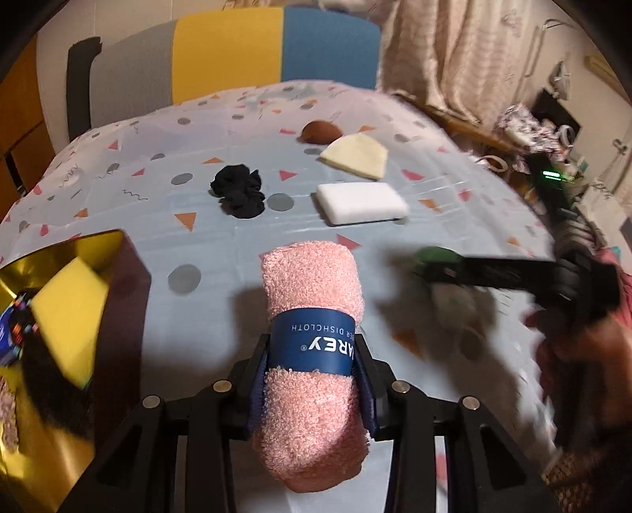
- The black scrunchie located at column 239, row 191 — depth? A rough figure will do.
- About 0.23 m.
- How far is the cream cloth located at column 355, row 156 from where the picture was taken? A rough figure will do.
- 0.33 m.
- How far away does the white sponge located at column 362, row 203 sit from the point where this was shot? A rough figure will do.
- 0.25 m, roughly.
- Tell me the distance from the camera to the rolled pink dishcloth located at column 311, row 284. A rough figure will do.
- That's 0.11 m.
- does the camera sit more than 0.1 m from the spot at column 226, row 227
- Yes
